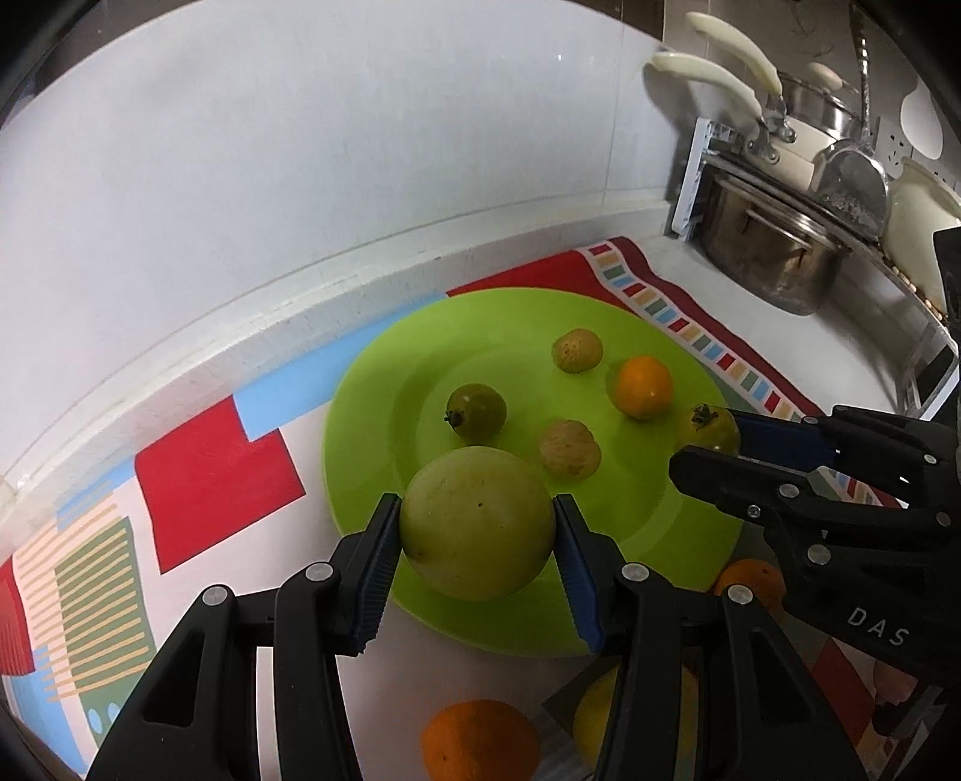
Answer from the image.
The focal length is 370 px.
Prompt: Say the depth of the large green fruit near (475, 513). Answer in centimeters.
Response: The large green fruit near (475, 513) sits about 9.3 centimeters away.

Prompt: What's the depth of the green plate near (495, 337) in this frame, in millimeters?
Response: Approximately 228 millimeters.

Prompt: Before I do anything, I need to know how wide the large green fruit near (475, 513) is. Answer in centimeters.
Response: Somewhere near 4.4 centimeters.

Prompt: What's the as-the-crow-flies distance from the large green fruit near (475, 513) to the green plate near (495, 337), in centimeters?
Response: Estimated: 15.3 centimeters.

